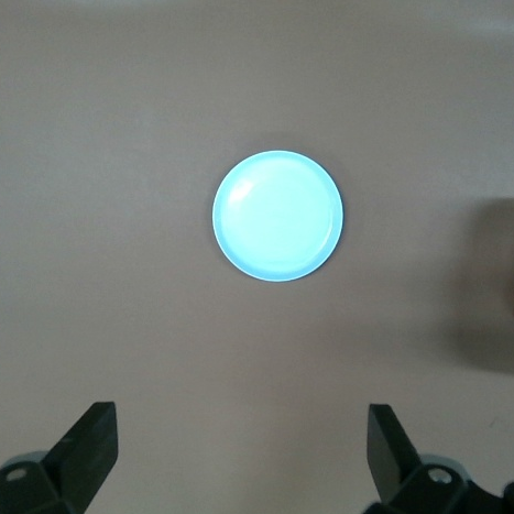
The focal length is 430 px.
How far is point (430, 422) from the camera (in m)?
0.651
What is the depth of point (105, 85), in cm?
61.6
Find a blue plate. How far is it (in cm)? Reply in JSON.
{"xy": [279, 216], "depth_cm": 61.9}
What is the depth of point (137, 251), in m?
0.641
